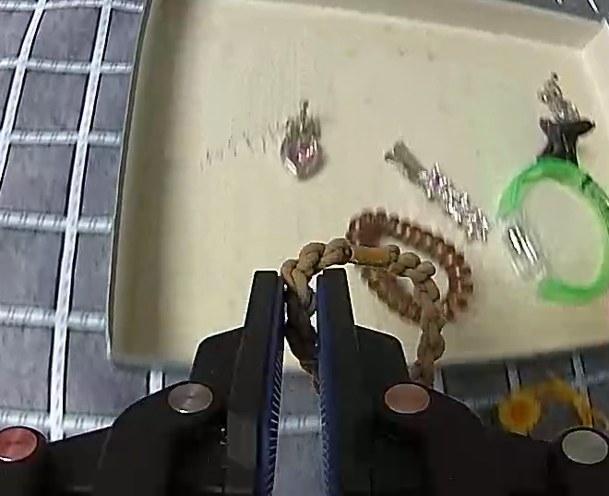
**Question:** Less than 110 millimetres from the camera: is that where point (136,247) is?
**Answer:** no

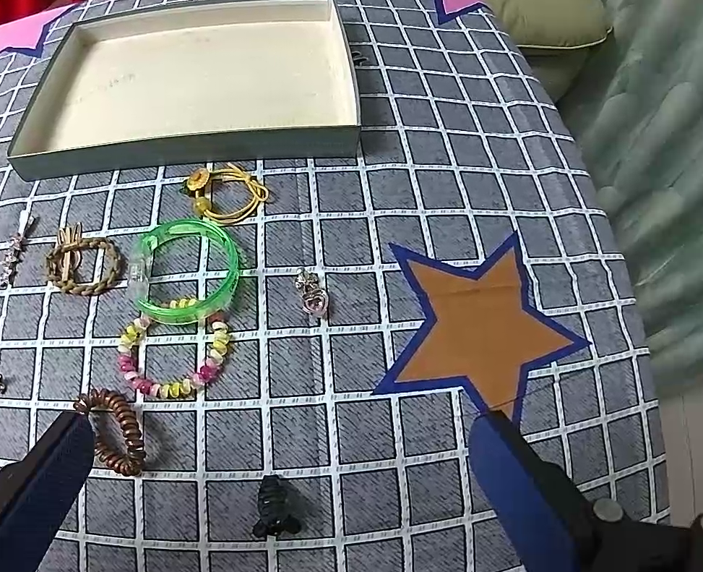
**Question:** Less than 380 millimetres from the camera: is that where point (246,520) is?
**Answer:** yes

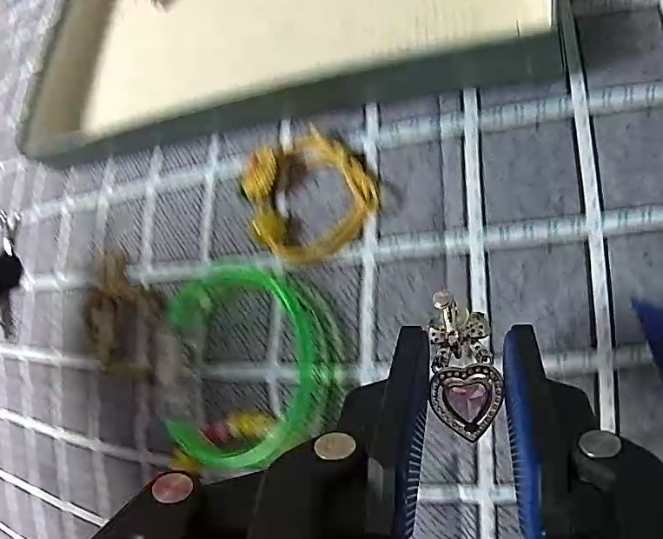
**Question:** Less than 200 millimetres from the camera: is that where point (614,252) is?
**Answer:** yes

